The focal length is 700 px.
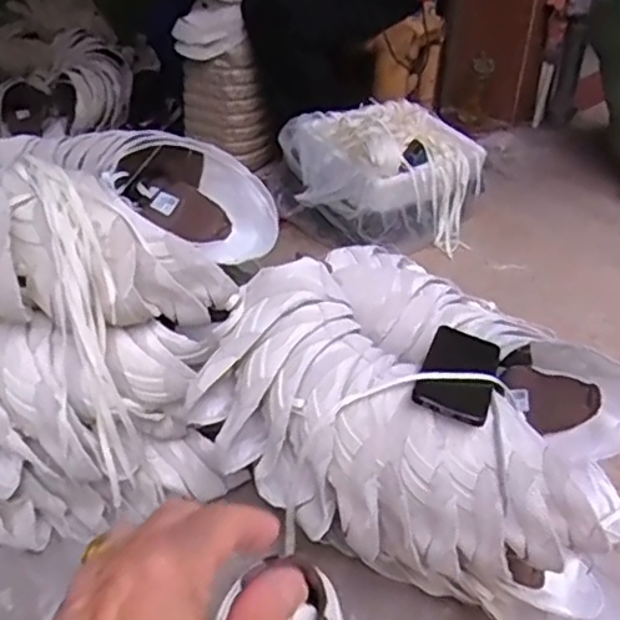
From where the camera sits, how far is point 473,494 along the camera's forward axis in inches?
26.27

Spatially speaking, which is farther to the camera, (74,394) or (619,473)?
(619,473)

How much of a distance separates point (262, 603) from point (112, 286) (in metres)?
0.492

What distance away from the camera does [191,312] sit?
76.5 centimetres

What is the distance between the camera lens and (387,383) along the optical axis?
697 mm

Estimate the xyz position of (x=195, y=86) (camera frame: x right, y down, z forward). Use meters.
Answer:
(-0.238, -0.464, 1.446)

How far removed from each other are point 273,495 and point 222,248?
0.959 ft

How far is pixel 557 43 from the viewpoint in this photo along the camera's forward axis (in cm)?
181.4

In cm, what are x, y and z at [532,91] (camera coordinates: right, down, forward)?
(60.7, -59.6, 187.9)

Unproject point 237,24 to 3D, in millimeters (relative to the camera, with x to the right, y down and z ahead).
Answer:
(-141, -558, 1353)

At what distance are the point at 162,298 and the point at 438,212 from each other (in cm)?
74.2

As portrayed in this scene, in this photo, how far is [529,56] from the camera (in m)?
1.825

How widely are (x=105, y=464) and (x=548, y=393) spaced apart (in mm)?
497

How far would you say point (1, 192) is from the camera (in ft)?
2.260

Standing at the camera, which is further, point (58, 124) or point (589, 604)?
point (58, 124)

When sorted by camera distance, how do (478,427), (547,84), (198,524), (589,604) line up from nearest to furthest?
(198,524)
(478,427)
(589,604)
(547,84)

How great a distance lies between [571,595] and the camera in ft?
2.485

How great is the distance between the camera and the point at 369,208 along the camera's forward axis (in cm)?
124.0

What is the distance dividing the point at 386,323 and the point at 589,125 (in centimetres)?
145.1

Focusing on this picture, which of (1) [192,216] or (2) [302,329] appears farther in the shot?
(1) [192,216]

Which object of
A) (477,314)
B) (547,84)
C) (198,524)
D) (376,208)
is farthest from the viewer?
(547,84)

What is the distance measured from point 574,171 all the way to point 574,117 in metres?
0.255

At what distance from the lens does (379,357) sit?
742 mm
